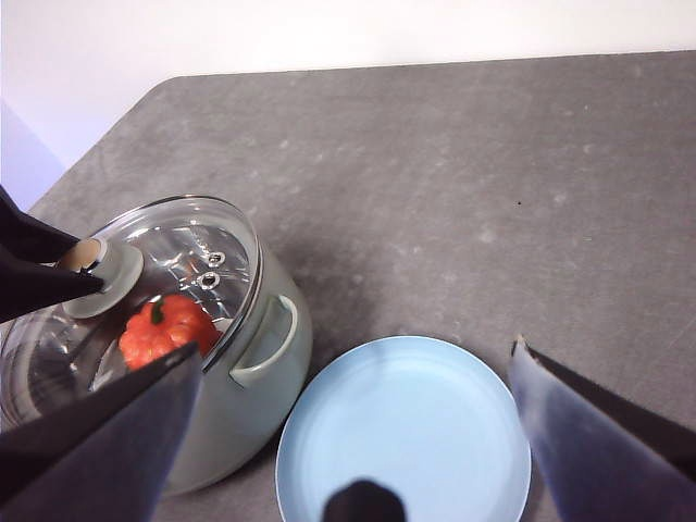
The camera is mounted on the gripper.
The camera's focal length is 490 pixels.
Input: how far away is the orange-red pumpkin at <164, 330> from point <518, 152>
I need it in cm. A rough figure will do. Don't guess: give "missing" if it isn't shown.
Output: 43 cm
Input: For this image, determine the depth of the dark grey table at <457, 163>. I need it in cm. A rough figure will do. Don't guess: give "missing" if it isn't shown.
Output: 60 cm
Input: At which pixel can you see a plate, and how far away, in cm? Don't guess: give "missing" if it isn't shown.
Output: <402, 436>, 41 cm
